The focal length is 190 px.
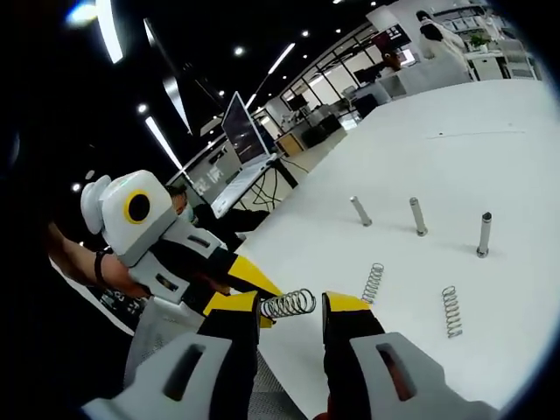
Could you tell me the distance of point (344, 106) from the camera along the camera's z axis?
479.4cm

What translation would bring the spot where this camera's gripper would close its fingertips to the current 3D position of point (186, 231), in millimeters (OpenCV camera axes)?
(-102, -45, 34)

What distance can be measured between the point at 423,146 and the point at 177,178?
20.675 feet

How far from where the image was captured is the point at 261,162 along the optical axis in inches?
24.11

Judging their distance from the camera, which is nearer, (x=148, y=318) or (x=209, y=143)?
(x=148, y=318)

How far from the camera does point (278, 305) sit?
11.5cm

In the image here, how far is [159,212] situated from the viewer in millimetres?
137

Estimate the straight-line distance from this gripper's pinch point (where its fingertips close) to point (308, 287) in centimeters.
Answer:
16.4

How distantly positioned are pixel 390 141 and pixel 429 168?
0.776 feet

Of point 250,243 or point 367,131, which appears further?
point 367,131

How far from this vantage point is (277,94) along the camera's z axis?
204.53 inches

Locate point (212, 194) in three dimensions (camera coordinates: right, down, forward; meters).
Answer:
(-2.418, -0.616, 5.559)

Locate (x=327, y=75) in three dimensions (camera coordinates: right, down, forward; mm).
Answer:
(1291, -4494, 4700)

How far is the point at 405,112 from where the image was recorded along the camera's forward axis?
0.565 meters

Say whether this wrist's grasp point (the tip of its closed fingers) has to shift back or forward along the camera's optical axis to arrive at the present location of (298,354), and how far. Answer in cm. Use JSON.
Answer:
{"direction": "forward", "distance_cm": 6.2}

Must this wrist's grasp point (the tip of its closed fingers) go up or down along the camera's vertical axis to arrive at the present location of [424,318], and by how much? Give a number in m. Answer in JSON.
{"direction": "down", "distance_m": 0.045}

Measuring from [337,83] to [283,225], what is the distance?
6166mm

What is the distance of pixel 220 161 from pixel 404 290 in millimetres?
5968

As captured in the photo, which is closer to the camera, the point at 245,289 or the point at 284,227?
the point at 245,289

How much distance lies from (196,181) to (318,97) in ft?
15.638

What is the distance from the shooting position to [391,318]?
15.5 centimetres

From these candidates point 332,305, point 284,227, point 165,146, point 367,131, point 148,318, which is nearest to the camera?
point 332,305

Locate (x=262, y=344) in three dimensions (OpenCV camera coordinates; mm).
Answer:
(-40, 202, 234)

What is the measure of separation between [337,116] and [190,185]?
5048 mm

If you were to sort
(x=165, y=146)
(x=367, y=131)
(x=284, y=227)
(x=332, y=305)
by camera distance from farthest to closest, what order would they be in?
(x=165, y=146) → (x=367, y=131) → (x=284, y=227) → (x=332, y=305)

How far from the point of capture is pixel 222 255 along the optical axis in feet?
0.474

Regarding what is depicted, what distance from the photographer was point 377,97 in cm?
338.4
